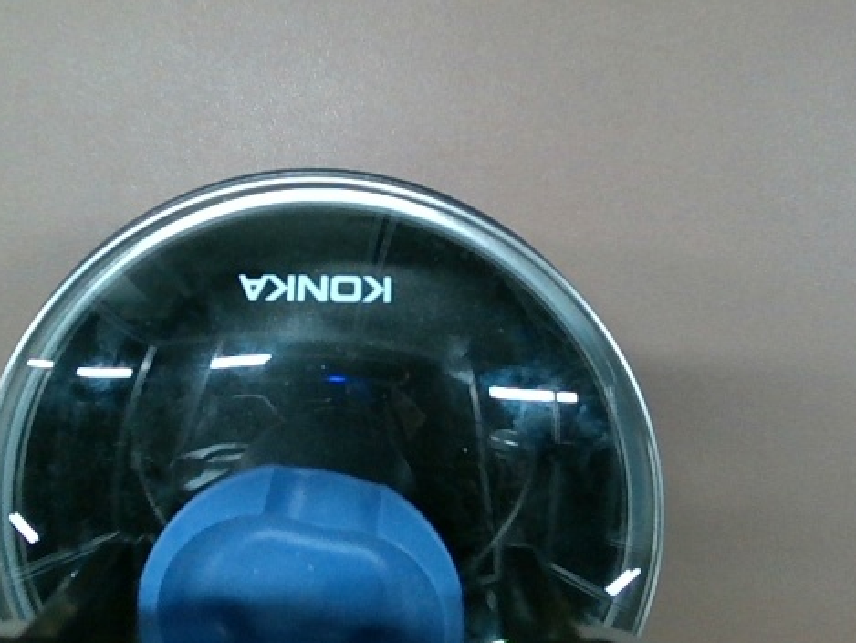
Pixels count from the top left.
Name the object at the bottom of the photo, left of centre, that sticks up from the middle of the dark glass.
A blue lid knob

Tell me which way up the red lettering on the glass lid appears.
The lettering on the lid is white, not red, and it appears upside down.

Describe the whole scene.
A round, dark glass lid with a shiny metal rim and a blue knob rests over a plain brownish surface. White KONKA lettering appears upside down on the glass, which also shows bright reflections of lights. The lid is cut off by the bottom and left edges of the photo.

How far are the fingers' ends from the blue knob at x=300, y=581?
Around 3.4 cm.

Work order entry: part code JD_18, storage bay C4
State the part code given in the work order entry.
JD_18

